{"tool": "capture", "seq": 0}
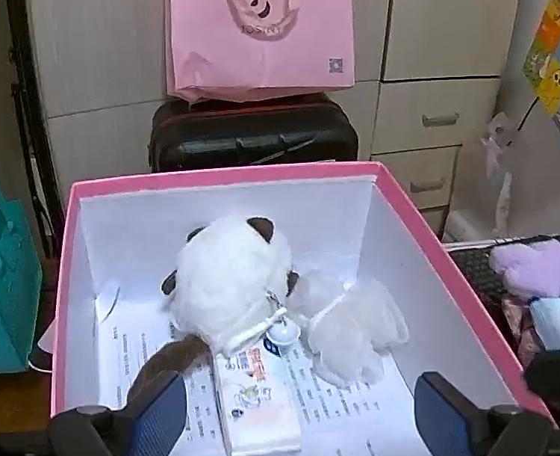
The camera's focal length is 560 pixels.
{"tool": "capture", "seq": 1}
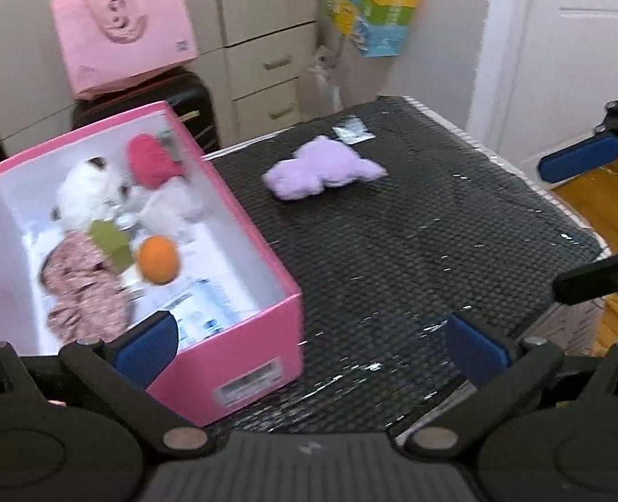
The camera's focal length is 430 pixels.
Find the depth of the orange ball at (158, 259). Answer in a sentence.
The orange ball at (158, 259) sits about 0.361 metres away.

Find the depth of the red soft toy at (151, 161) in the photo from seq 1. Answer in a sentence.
The red soft toy at (151, 161) in the photo from seq 1 sits about 0.395 metres away.

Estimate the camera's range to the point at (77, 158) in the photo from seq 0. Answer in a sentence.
Its depth is about 1.055 metres.

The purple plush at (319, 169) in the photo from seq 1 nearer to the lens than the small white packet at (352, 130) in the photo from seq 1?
Yep

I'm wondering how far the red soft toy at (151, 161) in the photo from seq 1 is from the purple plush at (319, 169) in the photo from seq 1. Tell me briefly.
0.173 metres

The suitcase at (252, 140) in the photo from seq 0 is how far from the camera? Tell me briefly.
Depth: 0.913 metres.

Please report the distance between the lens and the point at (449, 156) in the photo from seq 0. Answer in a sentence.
It's 1.367 metres away.

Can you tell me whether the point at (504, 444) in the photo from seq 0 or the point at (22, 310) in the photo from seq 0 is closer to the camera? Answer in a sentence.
I'd say the point at (504, 444) in the photo from seq 0.

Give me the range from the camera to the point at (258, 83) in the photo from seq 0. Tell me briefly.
Approximately 0.913 metres.

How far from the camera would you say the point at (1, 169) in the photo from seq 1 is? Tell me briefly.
Roughly 0.340 metres from the viewpoint.

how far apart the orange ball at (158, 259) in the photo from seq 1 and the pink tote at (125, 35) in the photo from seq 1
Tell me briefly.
Around 0.739 metres.

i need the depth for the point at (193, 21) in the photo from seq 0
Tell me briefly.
Approximately 0.864 metres.

